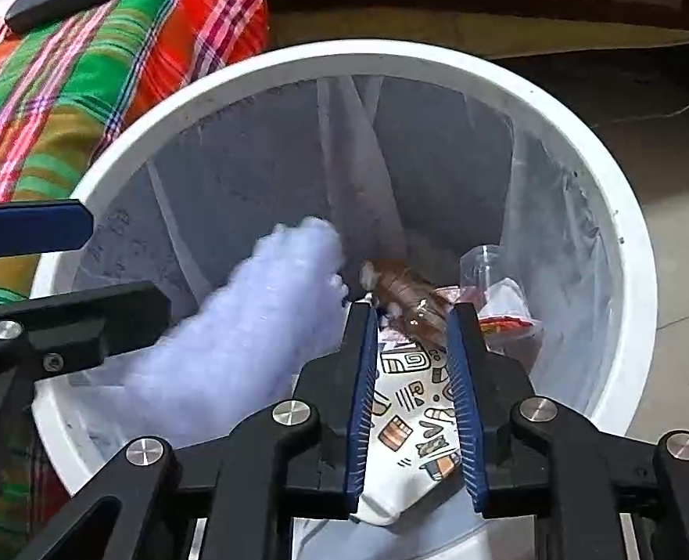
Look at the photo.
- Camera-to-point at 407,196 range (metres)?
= 0.275
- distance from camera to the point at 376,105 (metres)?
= 0.233
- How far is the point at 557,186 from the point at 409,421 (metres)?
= 0.112
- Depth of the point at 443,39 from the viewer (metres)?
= 0.573
